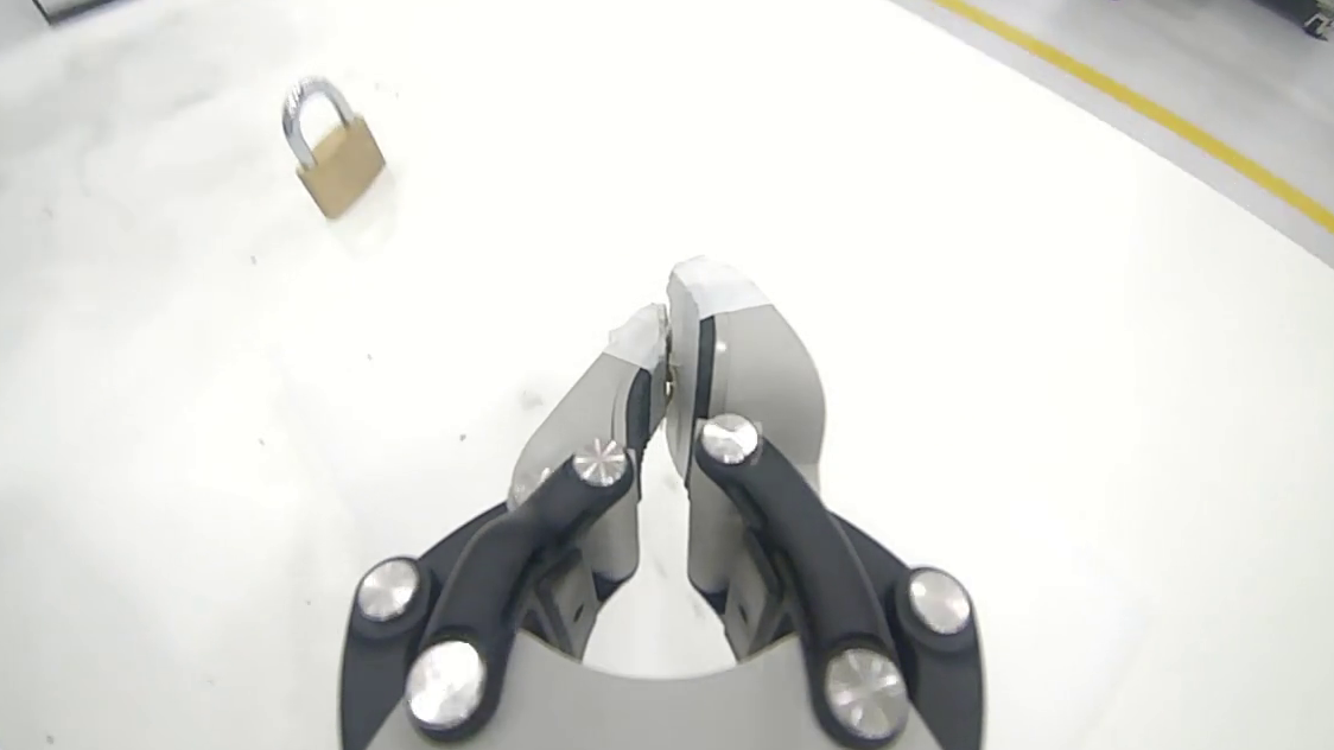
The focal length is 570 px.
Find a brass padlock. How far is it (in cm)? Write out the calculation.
Pixel: (342, 161)
Endpoints: (298, 162), (363, 121)
Apparent size = √((363 − 298)² + (162 − 121)²) = 77 px
True size ≈ 3.8 cm
Depth = focal length × true size ÷ apparent size = 570 × 3.8 ÷ 77 = 28.1 cm
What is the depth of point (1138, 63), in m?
1.62
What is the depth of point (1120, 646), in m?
0.17
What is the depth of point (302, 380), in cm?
22.9
